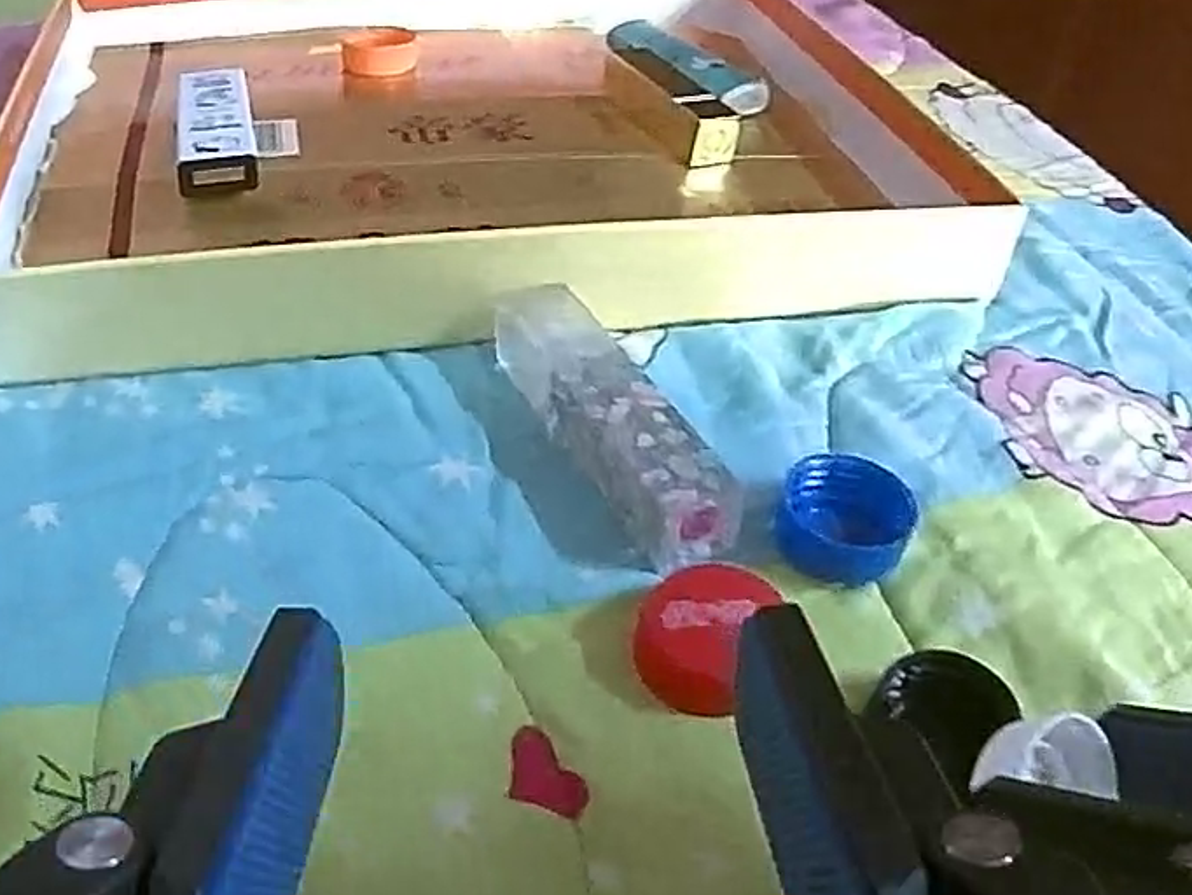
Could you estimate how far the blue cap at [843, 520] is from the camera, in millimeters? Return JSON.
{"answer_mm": 230}
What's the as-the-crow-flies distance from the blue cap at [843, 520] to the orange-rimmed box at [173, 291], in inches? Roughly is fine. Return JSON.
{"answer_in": 6}
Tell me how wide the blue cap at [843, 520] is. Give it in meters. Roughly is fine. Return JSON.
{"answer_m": 0.03}
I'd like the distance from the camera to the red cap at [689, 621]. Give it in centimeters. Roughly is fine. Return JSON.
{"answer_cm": 19}
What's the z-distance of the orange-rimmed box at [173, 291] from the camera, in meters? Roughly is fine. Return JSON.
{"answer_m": 0.24}
